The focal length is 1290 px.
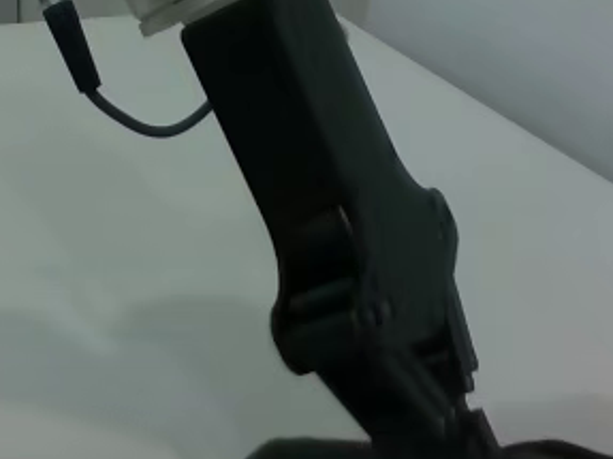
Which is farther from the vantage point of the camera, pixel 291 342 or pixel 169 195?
pixel 169 195

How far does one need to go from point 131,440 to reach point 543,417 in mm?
151

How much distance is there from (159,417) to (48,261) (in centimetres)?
11.6

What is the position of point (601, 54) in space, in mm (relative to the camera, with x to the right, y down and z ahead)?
(154, -92, 702)

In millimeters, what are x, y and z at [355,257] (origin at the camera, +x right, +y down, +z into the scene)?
(13, 7, 336)

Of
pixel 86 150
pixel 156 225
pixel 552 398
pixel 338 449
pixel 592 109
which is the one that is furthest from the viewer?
pixel 592 109

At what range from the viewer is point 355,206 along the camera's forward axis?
0.335 metres

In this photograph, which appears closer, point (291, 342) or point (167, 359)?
point (291, 342)

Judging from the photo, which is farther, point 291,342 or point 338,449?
point 338,449

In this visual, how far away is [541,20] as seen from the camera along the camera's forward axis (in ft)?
2.424

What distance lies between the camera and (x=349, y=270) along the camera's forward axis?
0.337 metres

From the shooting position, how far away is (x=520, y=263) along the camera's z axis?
0.587m

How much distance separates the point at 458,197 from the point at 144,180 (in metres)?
0.154

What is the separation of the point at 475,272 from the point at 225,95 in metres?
0.262

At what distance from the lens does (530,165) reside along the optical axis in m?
0.688

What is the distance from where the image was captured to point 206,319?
20.01 inches

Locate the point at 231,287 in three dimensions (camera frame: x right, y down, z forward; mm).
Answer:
(-31, 24, 534)

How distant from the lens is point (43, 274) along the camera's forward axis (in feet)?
1.715

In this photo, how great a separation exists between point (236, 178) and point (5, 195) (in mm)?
115

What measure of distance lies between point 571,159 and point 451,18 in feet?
0.489

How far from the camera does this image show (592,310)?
1.827 ft

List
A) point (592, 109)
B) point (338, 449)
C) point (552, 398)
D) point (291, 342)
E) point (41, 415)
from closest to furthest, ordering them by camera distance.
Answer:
point (291, 342) < point (338, 449) < point (41, 415) < point (552, 398) < point (592, 109)

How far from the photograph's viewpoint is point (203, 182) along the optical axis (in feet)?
2.041
